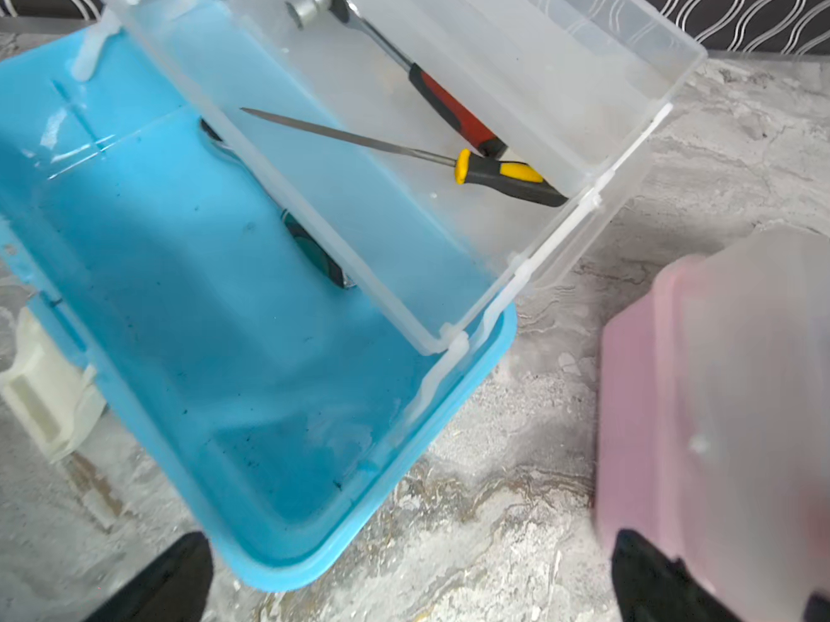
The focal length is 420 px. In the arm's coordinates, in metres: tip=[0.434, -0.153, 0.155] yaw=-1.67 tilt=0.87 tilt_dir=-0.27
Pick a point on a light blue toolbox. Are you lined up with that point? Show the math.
Light blue toolbox: pixel (186, 280)
Going straight down, the gripper lands at: (375, 485)
Offset right in the image: about -0.110 m
Offset up in the image: about 0.101 m
Image right, in the arm's axes = (cos(yaw), sin(yaw)) = (cos(-1.67), sin(-1.67)) = (-0.099, -0.995)
Image up, in the arm's axes = (-sin(yaw), cos(yaw)) = (0.995, -0.099)
Move = offset right * image right + offset up * image up = -0.110 * (-0.099, -0.995) + 0.101 * (0.995, -0.099) = (0.111, 0.099) m
Target = tip + move = (0.434, -0.153) + (0.111, 0.099) = (0.545, -0.054) m
Length of the move = sqrt(0.111^2 + 0.099^2) = 0.149 m
Lined up (within 0.02 m)? 0.149 >= 0.02, so no
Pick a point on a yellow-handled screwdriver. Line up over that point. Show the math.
Yellow-handled screwdriver: pixel (505, 178)
Going straight down, the gripper lands at: (375, 485)
Offset right in the image: about 0.060 m
Offset up in the image: about 0.134 m
Image right, in the arm's axes = (cos(yaw), sin(yaw)) = (cos(-1.67), sin(-1.67)) = (-0.099, -0.995)
Image up, in the arm's axes = (-sin(yaw), cos(yaw)) = (0.995, -0.099)
Move = offset right * image right + offset up * image up = 0.060 * (-0.099, -0.995) + 0.134 * (0.995, -0.099) = (0.127, -0.073) m
Target = tip + move = (0.434, -0.153) + (0.127, -0.073) = (0.561, -0.226) m
Length of the move = sqrt(0.127^2 + (-0.073)^2) = 0.146 m
Lined up before the move (within 0.02 m)? 0.146 >= 0.02, so no
